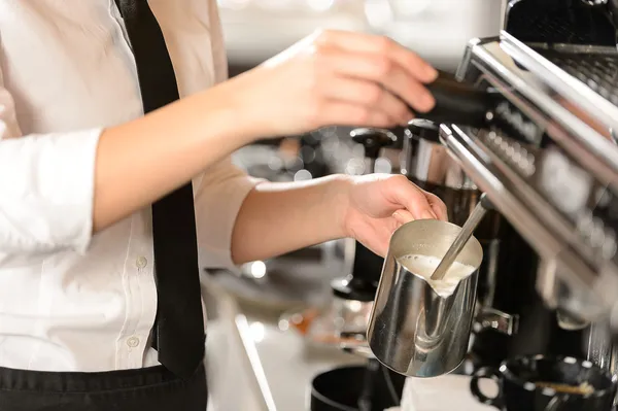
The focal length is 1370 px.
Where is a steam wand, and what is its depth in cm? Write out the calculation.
Pixel: (462, 237)
Endpoints: (435, 279), (487, 199)
Apparent size = √((487 - 435)² + (279 - 199)²) = 95 px
Real size ≈ 7.1 cm
Distance from the camera = focal length × real size / apparent size = 1370 × 7.1 / 95 = 102.4 cm
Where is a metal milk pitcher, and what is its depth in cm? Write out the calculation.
Pixel: (420, 308)
Endpoints: (412, 376), (433, 219)
Apparent size = √((433 - 412)² + (376 - 219)²) = 158 px
Real size ≈ 12.0 cm
Distance from the camera = focal length × real size / apparent size = 1370 × 12.0 / 158 = 104.1 cm
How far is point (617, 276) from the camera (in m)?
0.89
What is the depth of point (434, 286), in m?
1.02
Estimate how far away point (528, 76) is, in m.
1.05
